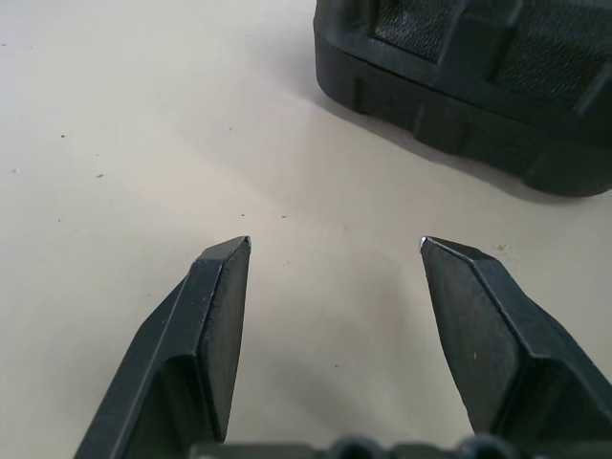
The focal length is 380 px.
### Quick check: how far is the spot at <504, 54> from the spot at <225, 185>, in cm? No need to be exact. Return JSON.
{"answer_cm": 10}

### between the spot at <225, 185> and the spot at <349, 330> which is further from camera
Return JSON.
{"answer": "spot at <225, 185>"}

### Give me the range from the camera to the spot at <331, 148>. Use cm. No need to be exact. Return JSON.
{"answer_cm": 15}

### Is the spot at <504, 54> or is the spot at <374, 67> the farther one from the camera? Return JSON.
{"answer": "spot at <374, 67>"}

### Depth to the spot at <463, 159>, please. Use cm. No need to be exact. Return JSON.
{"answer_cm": 15}

### Taking 20 centimeters as the threshold, is the spot at <277, 186> beyond it from the camera? Return JSON.
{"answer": false}

